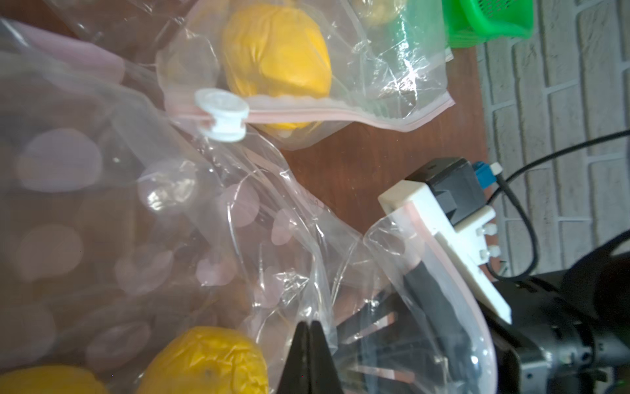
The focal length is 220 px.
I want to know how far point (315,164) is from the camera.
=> 206 mm
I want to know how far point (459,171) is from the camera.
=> 129 mm
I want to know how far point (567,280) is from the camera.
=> 143 mm
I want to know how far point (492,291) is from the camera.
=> 123 mm
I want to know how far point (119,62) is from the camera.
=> 119 mm
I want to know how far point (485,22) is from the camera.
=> 233 mm
